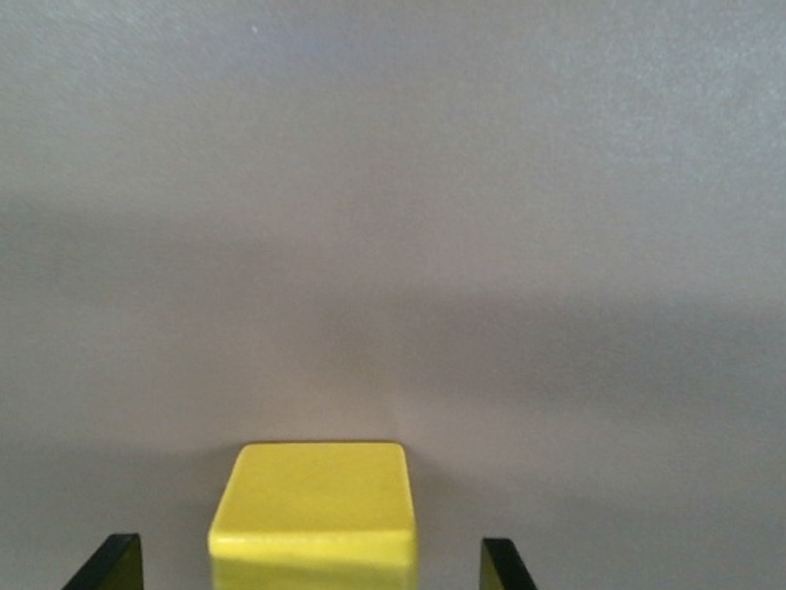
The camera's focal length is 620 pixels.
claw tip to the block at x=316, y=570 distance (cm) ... 1.1
